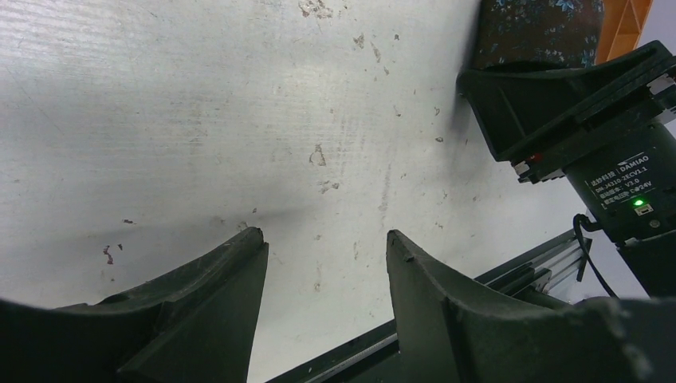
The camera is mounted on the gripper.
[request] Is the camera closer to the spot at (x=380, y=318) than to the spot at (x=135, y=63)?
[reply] No.
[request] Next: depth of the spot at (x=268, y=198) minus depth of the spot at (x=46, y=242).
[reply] 58 millimetres.
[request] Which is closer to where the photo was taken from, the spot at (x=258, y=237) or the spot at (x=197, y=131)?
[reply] The spot at (x=258, y=237).
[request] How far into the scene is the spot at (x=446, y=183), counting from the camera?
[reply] 302 millimetres.
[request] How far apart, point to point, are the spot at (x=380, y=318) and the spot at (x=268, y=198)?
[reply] 160 millimetres.
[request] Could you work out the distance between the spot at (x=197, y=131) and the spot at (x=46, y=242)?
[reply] 73 millimetres.
